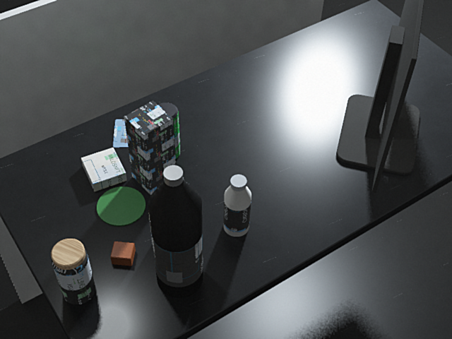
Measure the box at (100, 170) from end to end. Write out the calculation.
Actual size ~ 7.2 cm
Opposite edges: (87, 175), (120, 163)
Apparent size = sqrt((120 - 87)**2 + (175 - 163)**2) = 35 px
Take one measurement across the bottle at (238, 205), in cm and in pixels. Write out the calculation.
Actual size ~ 5.0 cm
Opposite edges: (224, 205), (250, 205)
Apparent size = 250 - 224 = 26 px
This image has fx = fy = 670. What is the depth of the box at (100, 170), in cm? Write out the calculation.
Depth = focal length * actual size / apparent size = 670 * 7.2 / 35 = 137.8 cm
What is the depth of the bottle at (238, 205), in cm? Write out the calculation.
Depth = focal length * actual size / apparent size = 670 * 5.0 / 26 = 128.8 cm
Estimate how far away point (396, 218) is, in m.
2.482
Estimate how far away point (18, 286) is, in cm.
215.3
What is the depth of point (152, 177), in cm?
136.2
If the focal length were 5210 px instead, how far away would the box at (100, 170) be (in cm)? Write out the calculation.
Depth = focal length * actual size / apparent size = 5210 * 7.2 / 35 = 1071.8 cm
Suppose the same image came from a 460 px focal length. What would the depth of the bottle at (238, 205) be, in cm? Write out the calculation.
Depth = focal length * actual size / apparent size = 460 * 5.0 / 26 = 88.5 cm
